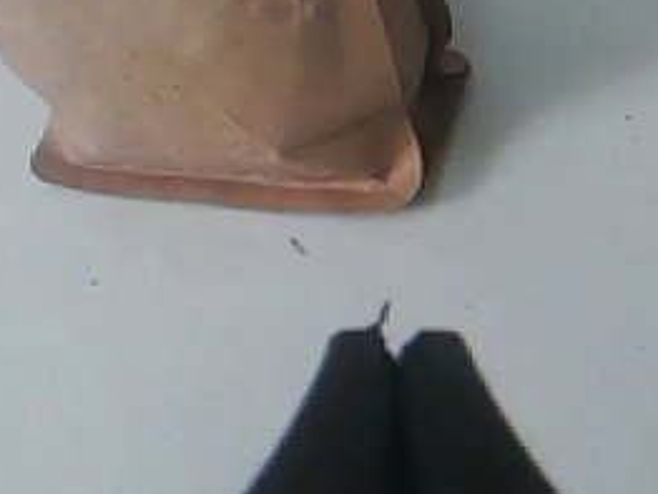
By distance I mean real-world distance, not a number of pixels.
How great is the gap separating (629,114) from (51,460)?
174mm

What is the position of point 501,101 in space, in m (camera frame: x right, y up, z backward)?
(0.049, 0.042, -0.351)

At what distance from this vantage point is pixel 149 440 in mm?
297

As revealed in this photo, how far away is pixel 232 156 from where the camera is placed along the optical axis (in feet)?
1.08

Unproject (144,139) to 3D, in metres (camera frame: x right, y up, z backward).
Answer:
(-0.050, 0.029, -0.335)

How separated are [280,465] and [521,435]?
18.9 cm

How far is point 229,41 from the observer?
295 millimetres

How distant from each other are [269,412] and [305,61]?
0.08 m

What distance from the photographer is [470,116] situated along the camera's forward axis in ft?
1.15

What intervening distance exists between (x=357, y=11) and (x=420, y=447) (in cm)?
20.5

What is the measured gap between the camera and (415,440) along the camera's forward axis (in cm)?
9.6

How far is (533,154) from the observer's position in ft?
1.10

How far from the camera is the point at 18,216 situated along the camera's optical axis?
0.36 m

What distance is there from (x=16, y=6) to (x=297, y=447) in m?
0.24

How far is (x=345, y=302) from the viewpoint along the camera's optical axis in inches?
12.32

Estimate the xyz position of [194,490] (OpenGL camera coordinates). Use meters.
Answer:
(-0.029, -0.053, -0.285)

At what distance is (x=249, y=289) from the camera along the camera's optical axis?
0.32m

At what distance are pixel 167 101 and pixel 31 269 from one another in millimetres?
64
